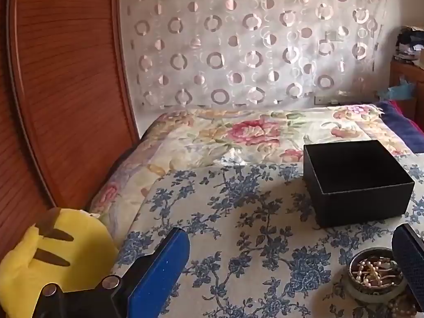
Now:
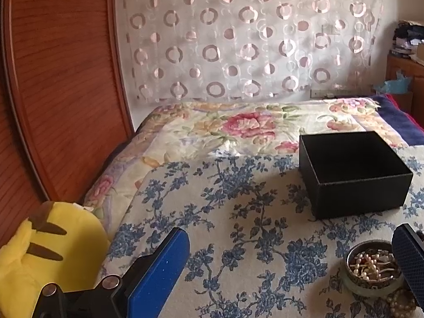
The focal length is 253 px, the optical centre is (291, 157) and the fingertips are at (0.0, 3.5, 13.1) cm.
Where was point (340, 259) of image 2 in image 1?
[343, 266]
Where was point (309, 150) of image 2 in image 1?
[313, 160]
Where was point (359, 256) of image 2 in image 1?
[361, 263]
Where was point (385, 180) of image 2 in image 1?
[387, 189]
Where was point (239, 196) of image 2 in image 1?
[245, 205]
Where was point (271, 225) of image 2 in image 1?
[276, 234]
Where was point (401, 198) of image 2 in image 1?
[403, 206]
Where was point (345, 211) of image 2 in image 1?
[349, 219]
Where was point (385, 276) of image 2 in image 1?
[386, 282]
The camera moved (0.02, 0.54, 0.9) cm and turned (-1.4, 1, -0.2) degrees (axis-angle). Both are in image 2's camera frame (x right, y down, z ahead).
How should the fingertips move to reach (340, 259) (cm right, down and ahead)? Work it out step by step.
In image 1: (343, 266)
Lens distortion: too large to triangulate
Estimated depth ~ 25.7 cm
Right of the camera ~ 5.4 cm
Down from the camera ~ 11.2 cm
Offset = (right, down, depth) - fingertips = (5.4, 11.2, 25.7) - (0.0, 3.5, 13.1) = (5.4, 7.7, 12.6) cm
If I closed now, would that point be between the fingertips? no
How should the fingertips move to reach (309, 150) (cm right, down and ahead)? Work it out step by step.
In image 1: (313, 160)
Lens distortion: small
Corrected for the turn = (313, 160) rotated by (1.4, -1, 0.2) degrees = (309, 154)
Parallax in y = 154 - 150 = 4 px, too small to triangulate
Estimated depth ~ 39.1 cm
Right of the camera = (x - centre x) * depth / focal length = (309 - 291) * 39.1 / 253 = 2.8 cm
Down from the camera = (y - centre y) * depth / focal length = (150 - 157) * 39.1 / 253 = -1.1 cm
Offset = (right, down, depth) - fingertips = (2.8, -1.1, 39.1) - (0.0, 3.5, 13.1) = (2.8, -4.6, 26.0) cm
If I closed now, would that point be between the fingertips? no
